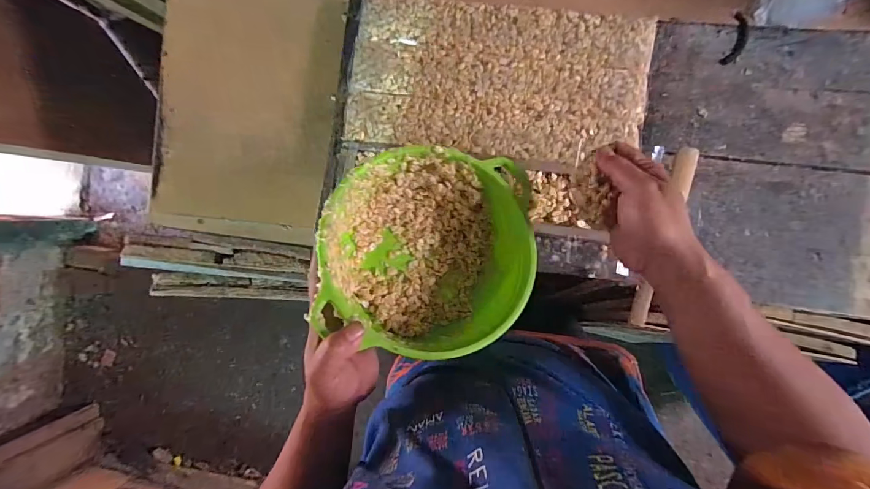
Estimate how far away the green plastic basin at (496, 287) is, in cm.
39.7
